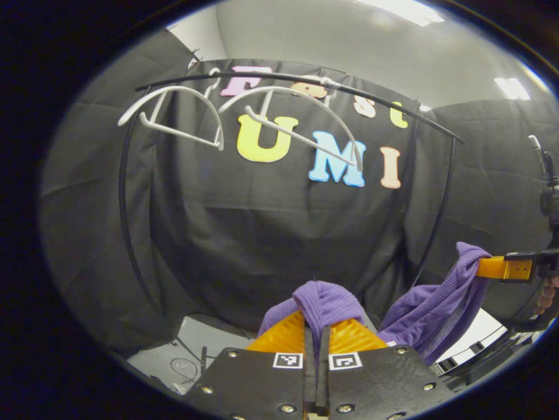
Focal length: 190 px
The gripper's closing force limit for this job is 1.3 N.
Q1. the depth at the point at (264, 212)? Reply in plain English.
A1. The point at (264, 212) lies at roughly 95.1 cm from the camera.

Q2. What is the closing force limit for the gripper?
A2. The closing force limit is 1.3 N.

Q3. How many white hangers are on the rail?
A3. There are two white hangers on the rail.

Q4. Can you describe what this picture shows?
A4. A fisheye view shows a gripper with orange fingers holding purple fabric in front of a black cloth backdrop, with a clothes rail, hangers and colourful letters.

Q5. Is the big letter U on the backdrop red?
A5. No, the big letter U is yellow.

